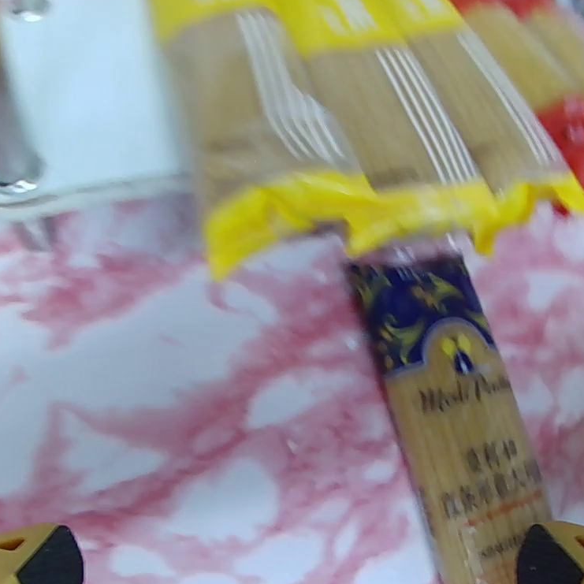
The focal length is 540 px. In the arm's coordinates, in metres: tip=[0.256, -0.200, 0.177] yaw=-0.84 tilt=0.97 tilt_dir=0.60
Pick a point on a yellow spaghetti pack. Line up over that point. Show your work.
Yellow spaghetti pack: pixel (277, 170)
Where the gripper would land: (208, 552)
Gap right in the image ~ 0.017 m
Gap up in the image ~ 0.149 m
Image right, in the arm's axes = (cos(yaw), sin(yaw)) = (cos(-0.84), sin(-0.84)) = (0.667, -0.745)
Image up, in the arm's axes = (-sin(yaw), cos(yaw)) = (0.745, 0.667)
Move = gap right * image right + gap up * image up = 0.017 * (0.667, -0.745) + 0.149 * (0.745, 0.667) = (0.122, 0.087) m
New position = tip + move = (0.256, -0.200) + (0.122, 0.087) = (0.378, -0.113) m
Length of the move = sqrt(0.122**2 + 0.087**2) = 0.150 m
Lined up before the move (within 0.02 m)? 0.150 >= 0.02, so no
